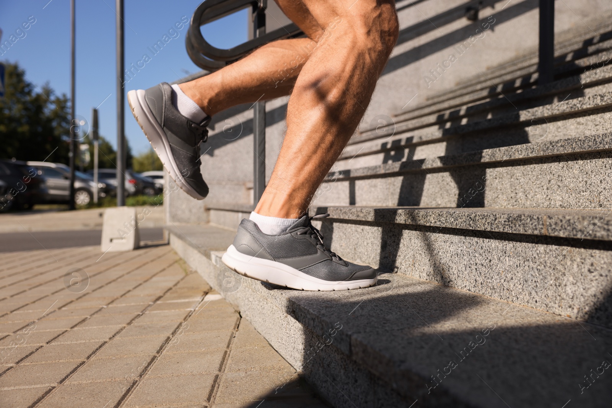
1. Which object has the greater depth, the white ankle sock @ (272,223) or the metal pole @ (258,122)?
metal pole
2. So how far away from us is the shoelace @ (320,238) in this picture (m)?
1.13
3. is pixel (466,194) further away than 3 metres from cam
(yes/no)
no
4. Camera distance of the rubber outsole @ (284,274) (m)?
1.08
